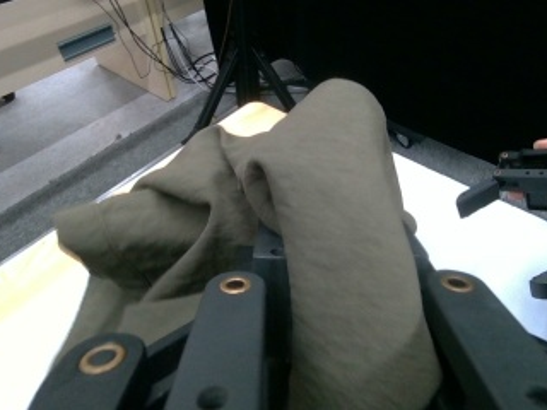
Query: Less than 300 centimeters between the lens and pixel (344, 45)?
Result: Yep.
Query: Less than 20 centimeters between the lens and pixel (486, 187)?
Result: Nope.
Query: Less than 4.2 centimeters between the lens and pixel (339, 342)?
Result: Nope.
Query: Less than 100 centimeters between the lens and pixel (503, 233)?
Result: Yep.
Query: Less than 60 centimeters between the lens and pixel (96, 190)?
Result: Nope.
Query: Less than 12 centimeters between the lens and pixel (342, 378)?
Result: Yep.
